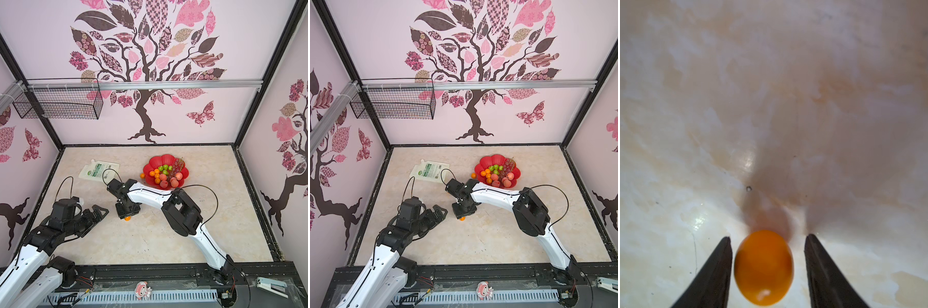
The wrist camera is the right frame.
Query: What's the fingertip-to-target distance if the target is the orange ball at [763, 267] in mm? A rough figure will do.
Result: 12 millimeters
